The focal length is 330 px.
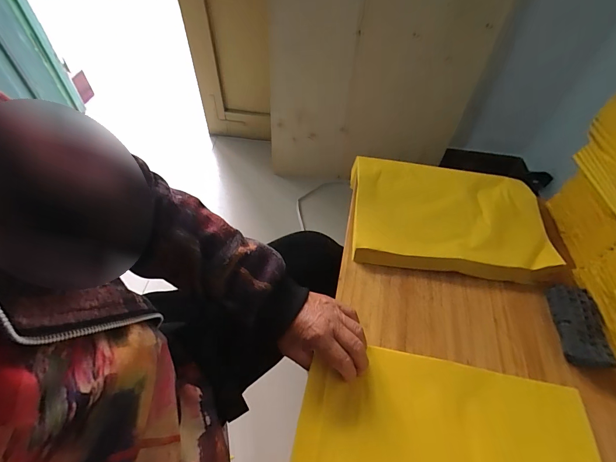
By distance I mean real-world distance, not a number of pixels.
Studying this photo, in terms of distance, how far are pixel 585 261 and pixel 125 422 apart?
0.596 metres

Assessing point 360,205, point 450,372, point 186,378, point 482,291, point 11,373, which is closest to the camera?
point 11,373

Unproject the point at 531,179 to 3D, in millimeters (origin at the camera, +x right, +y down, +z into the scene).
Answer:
(711, -162, 1035)

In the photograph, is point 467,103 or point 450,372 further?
point 467,103

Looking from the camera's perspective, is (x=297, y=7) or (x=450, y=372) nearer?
(x=450, y=372)

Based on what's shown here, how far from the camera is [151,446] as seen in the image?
237 mm

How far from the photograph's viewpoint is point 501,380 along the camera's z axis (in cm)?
38.9

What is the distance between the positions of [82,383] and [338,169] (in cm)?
107.2

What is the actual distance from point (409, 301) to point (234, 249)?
0.249 m

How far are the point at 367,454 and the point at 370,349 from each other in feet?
0.354

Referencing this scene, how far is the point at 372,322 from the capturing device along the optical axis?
1.407 feet

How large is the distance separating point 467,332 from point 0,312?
0.457 m

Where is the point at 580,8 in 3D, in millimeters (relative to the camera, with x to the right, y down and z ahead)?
(742, -605, 886)

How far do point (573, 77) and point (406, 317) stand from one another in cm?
106.2

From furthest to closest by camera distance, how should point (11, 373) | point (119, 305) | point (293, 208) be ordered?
point (293, 208)
point (119, 305)
point (11, 373)

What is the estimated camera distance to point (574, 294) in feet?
1.449

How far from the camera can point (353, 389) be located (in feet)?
1.215

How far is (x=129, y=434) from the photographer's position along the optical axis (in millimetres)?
209

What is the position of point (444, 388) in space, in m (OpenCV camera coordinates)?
(0.159, 0.184, 0.379)

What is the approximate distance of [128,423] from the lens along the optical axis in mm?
210

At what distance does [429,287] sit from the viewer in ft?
1.524

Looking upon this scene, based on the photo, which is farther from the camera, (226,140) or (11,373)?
(226,140)

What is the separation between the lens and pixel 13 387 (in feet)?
0.477
